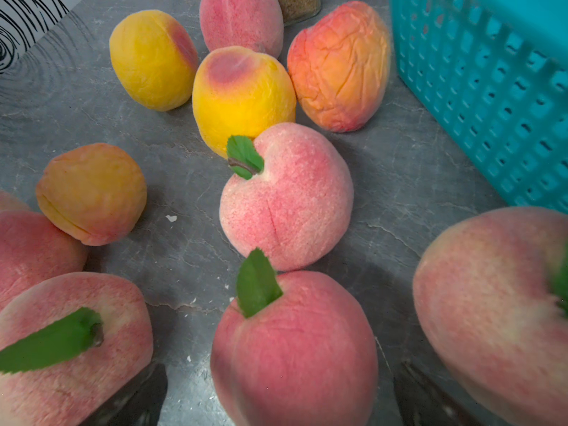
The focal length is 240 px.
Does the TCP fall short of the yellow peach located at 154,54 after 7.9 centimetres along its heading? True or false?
true

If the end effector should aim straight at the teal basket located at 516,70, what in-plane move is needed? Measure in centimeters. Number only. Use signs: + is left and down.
-9.4, -9.3

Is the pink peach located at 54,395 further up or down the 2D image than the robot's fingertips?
down

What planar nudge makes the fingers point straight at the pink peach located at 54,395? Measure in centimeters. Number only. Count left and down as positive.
10.4, 3.1

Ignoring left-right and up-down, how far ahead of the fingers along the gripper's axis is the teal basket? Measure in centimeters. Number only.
4.7

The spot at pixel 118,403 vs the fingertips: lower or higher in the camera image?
lower

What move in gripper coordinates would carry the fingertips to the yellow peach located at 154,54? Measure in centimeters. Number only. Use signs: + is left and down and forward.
10.9, -11.0, 17.2

